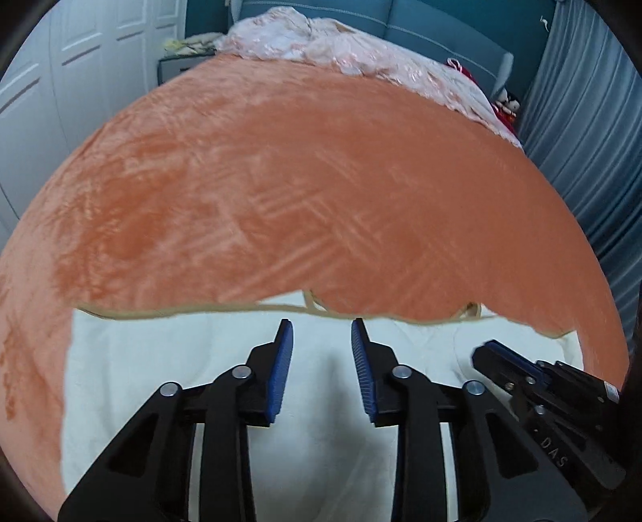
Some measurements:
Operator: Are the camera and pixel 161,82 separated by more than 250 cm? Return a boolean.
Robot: false
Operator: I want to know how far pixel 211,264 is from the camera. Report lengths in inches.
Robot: 8.7 in
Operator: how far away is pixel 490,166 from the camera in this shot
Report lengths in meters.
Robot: 0.568 m
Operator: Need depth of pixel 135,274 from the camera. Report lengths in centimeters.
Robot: 19.4 cm
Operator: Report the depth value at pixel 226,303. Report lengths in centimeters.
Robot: 20.0 cm
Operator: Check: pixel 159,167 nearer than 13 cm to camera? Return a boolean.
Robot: false
